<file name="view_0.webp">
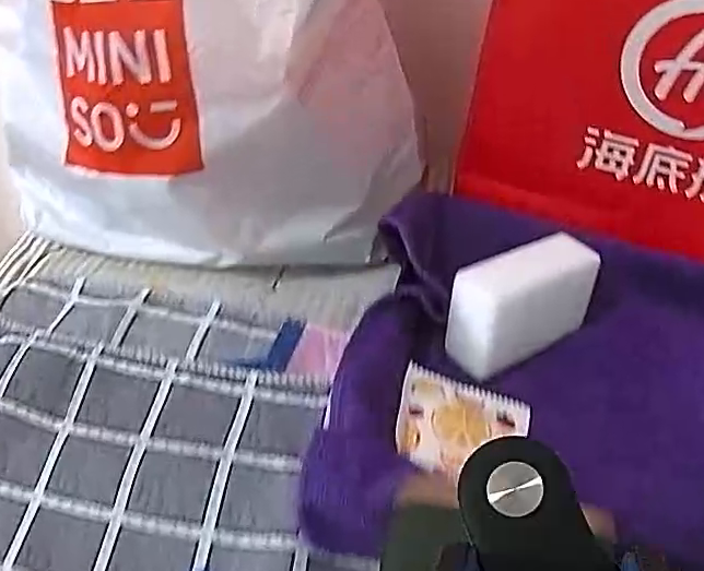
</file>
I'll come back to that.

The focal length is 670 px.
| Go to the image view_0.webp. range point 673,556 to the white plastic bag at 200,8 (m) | 0.292 |
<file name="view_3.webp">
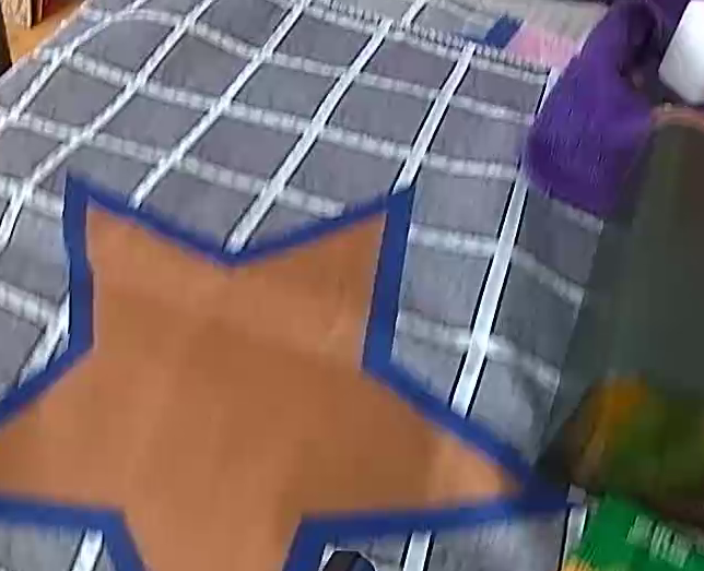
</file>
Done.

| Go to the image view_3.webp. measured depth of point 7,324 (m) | 0.198 |
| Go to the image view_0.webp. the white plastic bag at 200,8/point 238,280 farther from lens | point 238,280 |
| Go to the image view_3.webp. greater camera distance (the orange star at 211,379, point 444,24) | point 444,24 |
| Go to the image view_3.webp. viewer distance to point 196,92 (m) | 0.272 |
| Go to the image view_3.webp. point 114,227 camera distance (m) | 0.224 |
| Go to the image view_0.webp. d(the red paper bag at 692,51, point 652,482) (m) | 0.224 |
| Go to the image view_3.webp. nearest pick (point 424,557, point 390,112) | point 424,557 |
